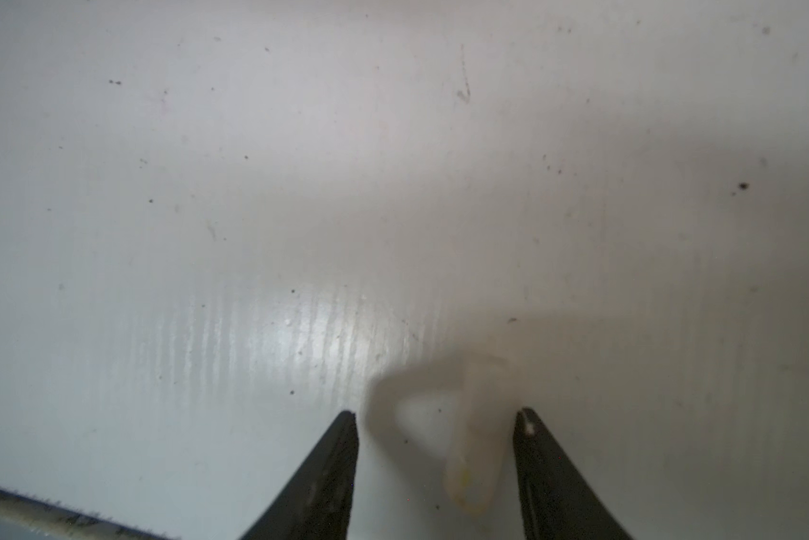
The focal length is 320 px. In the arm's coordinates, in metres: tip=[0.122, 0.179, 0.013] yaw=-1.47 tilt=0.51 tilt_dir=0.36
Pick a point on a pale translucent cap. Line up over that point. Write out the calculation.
Pale translucent cap: pixel (478, 443)
Spot straight below the gripper: (435, 419)
Error right in the picture ≈ 0.013 m
Error up in the picture ≈ -0.006 m
Picture right, in the arm's axes = (cos(yaw), sin(yaw)) = (cos(-1.47), sin(-1.47)) = (0.101, -0.995)
Picture up, in the arm's axes = (-sin(yaw), cos(yaw)) = (0.995, 0.101)
Move = error right × picture right + error up × picture up = 0.013 × (0.101, -0.995) + (-0.006) × (0.995, 0.101) = (-0.005, -0.014) m
Goal = tip + move = (0.122, 0.179) + (-0.005, -0.014) = (0.117, 0.165) m
Distance to move = √((-0.005)² + (-0.014)²) = 0.015 m
Already lined up (within 0.02 m)? 0.015 < 0.02, so yes
